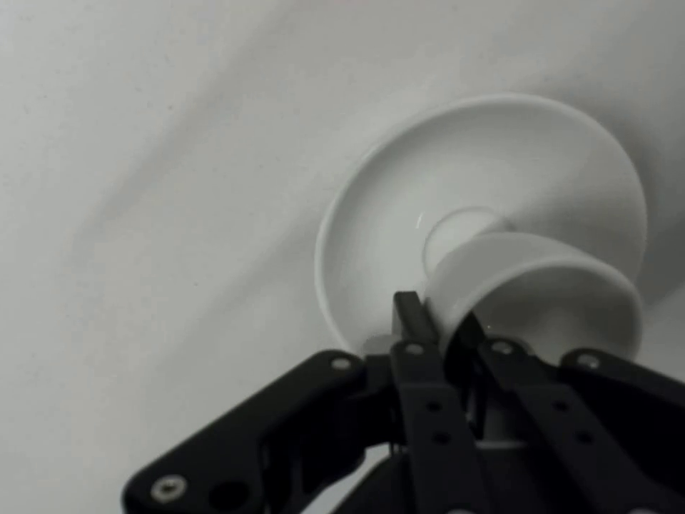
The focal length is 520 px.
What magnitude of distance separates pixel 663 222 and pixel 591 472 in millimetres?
167

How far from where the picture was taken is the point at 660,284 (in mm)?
224

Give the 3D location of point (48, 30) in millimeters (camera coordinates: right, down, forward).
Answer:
(-92, -71, 164)

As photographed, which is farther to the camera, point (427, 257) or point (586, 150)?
point (427, 257)

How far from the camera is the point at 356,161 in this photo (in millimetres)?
190

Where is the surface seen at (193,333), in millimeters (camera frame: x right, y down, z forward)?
(-62, 31, 216)

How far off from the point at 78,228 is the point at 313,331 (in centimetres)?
9.9

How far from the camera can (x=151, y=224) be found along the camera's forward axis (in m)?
0.194

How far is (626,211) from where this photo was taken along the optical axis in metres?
0.189

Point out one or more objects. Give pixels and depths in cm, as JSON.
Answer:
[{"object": "white teacup", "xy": [481, 267], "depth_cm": 15.9}, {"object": "white saucer", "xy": [376, 214], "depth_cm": 19.1}]

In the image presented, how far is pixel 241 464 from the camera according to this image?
8.9 cm

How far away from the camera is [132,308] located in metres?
0.209

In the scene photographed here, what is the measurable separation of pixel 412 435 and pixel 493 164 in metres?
0.123

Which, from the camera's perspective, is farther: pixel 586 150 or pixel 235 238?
pixel 235 238

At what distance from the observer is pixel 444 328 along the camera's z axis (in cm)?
14.6

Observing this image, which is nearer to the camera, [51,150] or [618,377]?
[618,377]

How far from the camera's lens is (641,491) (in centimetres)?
7.5

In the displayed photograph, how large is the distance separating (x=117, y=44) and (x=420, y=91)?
10.0cm
